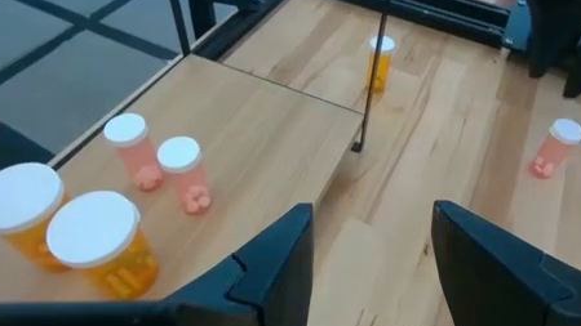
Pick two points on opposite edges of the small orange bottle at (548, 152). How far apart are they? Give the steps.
Real size ≈ 6.6 cm
Opposite edges: (532, 172), (575, 122)
Size in pixels = √((575 - 532)² + (172 - 122)²) = 66 px
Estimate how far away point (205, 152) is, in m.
0.350
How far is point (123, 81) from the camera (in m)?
1.665
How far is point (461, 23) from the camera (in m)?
0.554
